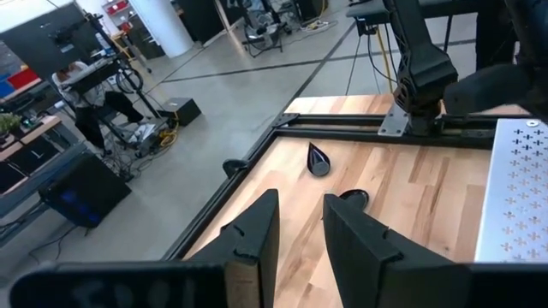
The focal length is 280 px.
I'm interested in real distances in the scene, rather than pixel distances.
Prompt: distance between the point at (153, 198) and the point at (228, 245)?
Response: ~2.59 meters

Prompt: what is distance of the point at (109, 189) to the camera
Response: The depth is 2.50 meters.

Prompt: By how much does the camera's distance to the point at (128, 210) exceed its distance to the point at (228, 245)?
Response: Roughly 2.36 meters farther from the camera.

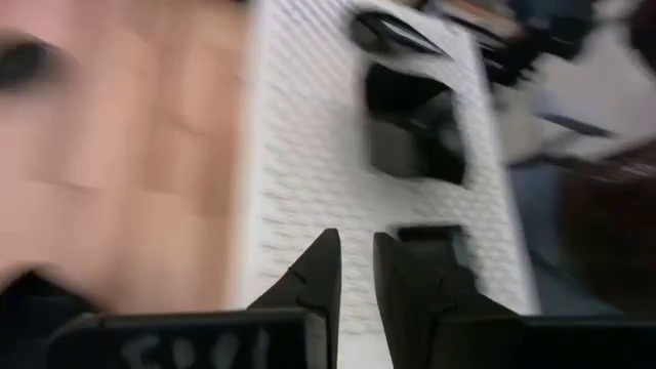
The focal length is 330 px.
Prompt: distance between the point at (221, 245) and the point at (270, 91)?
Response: ~0.17 meters

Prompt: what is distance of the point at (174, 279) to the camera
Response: The depth is 0.30 meters.

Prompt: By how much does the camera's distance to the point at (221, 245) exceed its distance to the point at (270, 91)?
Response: Roughly 0.10 meters farther from the camera.

